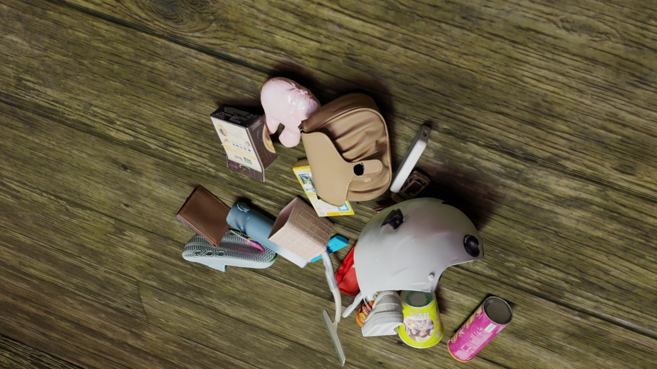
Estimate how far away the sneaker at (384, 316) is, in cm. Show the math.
Edges: (383, 291), (382, 335)
True size across the view ≈ 10.4 cm
Apparent size = sqrt((383 - 382)^2 + (335 - 291)^2) = 44 px
Focal length ≈ 470 px
Distance = focal length * true size / apparent size = 470 * 10.4 / 44 = 111.1 cm
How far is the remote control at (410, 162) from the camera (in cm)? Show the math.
Edges: (428, 126), (392, 192)
True size across the view ≈ 13.3 cm
Apparent size = sqrt((428 - 392)^2 + (192 - 126)^2) = 75 px
Distance = focal length * true size / apparent size = 470 * 13.3 / 75 = 83.3 cm
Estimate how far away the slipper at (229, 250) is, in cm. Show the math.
Edges: (183, 257), (272, 250)
True size across the view ≈ 22.7 cm
Apparent size = sqrt((272 - 183)^2 + (257 - 250)^2) = 89 px
Distance = focal length * true size / apparent size = 470 * 22.7 / 89 = 119.9 cm
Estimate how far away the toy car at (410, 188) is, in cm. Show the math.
Edges: (425, 173), (395, 202)
True size across the view ≈ 8.0 cm
Apparent size = sqrt((425 - 395)^2 + (202 - 173)^2) = 42 px
Distance = focal length * true size / apparent size = 470 * 8.0 / 42 = 89.5 cm
